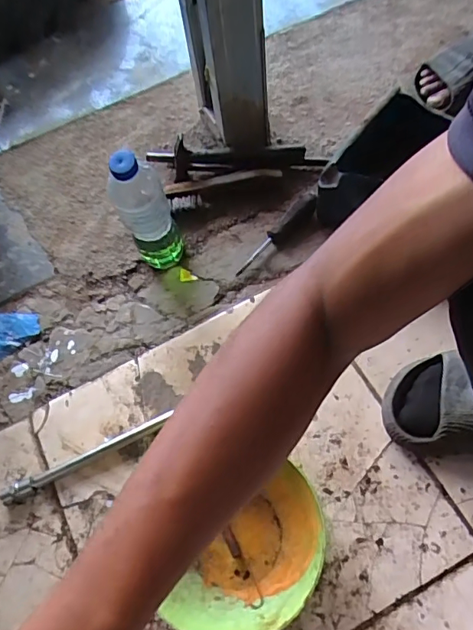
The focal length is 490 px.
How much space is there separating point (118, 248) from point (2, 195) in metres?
0.231

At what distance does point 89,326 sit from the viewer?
712mm

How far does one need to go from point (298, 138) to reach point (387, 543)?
1.938 ft

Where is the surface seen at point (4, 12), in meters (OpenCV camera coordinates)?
(-0.420, -0.549, 0.894)

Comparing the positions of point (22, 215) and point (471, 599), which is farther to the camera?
point (22, 215)

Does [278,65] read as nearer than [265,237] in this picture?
No

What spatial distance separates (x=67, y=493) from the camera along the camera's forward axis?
60.0 cm

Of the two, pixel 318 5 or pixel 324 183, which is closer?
pixel 324 183

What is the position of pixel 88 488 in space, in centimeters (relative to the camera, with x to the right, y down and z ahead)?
(-18.1, 21.3, 60.1)

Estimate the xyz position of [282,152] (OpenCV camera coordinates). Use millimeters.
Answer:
(71, -249, 760)

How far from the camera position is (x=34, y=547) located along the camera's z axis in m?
0.576

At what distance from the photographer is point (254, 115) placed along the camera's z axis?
749 mm

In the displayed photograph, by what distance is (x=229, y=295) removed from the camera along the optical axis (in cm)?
70.9

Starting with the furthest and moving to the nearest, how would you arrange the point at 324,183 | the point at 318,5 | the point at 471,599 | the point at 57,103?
the point at 57,103, the point at 318,5, the point at 324,183, the point at 471,599

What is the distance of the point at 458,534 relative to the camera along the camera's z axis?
1.783ft

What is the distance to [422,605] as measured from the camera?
0.522 m

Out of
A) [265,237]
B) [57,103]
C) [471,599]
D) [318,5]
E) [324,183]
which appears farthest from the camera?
[57,103]

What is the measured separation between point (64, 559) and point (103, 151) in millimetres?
640

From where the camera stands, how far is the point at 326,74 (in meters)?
0.813

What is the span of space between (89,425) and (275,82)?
2.035ft

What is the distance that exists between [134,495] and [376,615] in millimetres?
384

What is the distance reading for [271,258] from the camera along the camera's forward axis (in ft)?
2.366

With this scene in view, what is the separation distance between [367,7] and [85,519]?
86.4 centimetres
